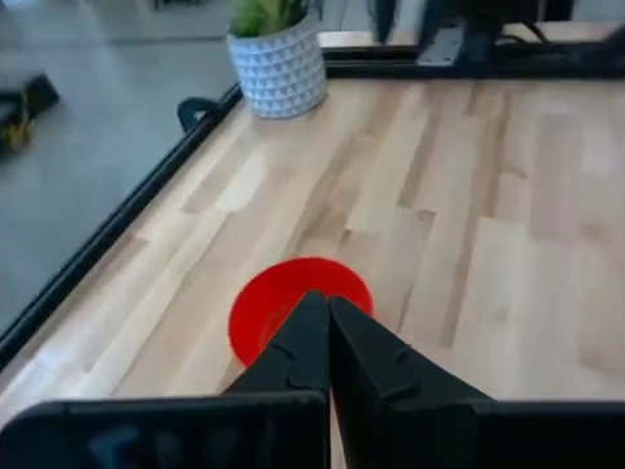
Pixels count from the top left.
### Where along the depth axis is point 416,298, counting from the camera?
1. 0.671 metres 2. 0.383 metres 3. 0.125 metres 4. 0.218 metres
2

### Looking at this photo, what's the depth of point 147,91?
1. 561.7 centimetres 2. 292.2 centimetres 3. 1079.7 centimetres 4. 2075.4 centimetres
2

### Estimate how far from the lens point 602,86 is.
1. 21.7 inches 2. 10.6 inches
1

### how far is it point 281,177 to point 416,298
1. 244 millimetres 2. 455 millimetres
1

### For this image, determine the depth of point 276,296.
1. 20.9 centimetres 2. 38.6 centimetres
2

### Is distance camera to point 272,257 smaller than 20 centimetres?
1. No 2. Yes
1

